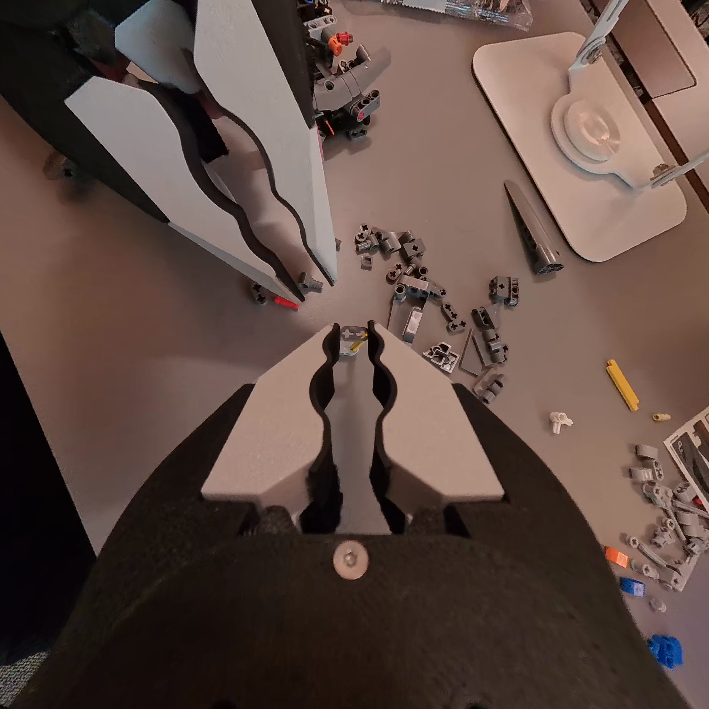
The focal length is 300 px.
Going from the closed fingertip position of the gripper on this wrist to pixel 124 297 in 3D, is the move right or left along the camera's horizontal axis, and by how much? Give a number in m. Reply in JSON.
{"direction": "left", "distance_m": 0.134}

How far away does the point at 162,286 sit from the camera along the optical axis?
0.588 ft

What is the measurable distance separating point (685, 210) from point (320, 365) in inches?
16.51

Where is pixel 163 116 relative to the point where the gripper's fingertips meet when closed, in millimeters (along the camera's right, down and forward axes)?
(-65, -65, -53)

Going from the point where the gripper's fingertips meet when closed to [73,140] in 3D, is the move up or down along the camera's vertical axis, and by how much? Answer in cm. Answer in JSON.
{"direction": "up", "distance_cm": 5.6}

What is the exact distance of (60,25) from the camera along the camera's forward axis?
0.084m

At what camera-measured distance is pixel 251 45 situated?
3.71 inches

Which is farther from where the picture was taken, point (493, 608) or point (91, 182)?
point (91, 182)

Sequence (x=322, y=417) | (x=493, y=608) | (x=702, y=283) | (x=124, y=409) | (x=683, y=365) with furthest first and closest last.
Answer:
(x=702, y=283), (x=683, y=365), (x=124, y=409), (x=322, y=417), (x=493, y=608)

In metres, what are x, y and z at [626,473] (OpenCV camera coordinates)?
(0.210, 0.092, 0.229)

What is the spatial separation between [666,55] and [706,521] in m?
0.501

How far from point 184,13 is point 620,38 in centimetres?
48.7

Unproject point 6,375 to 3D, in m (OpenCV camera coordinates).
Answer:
(-0.203, 0.012, 0.173)

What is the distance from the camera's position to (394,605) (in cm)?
4.5

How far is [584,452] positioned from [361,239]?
230 mm

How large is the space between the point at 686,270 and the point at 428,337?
28.6 cm

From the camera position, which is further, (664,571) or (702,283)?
(702,283)

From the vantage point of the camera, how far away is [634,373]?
0.249 meters

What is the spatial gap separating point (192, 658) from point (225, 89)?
0.143 metres

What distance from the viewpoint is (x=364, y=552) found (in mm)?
51

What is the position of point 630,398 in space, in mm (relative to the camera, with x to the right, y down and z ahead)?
(220, 35, 237)

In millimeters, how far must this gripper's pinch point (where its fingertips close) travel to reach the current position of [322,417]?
78

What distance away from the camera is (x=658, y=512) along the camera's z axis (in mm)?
229

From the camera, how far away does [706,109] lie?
345mm

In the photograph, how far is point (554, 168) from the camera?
267 millimetres

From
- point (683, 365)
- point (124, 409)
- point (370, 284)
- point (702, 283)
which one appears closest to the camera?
point (124, 409)

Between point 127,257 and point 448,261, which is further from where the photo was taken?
point 448,261
